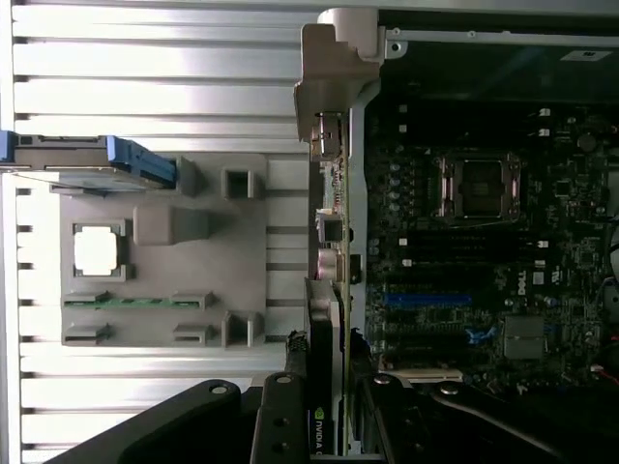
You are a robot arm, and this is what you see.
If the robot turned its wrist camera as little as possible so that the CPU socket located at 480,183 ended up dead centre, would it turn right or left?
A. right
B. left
A. right
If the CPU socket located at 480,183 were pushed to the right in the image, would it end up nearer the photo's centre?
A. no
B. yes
A. no
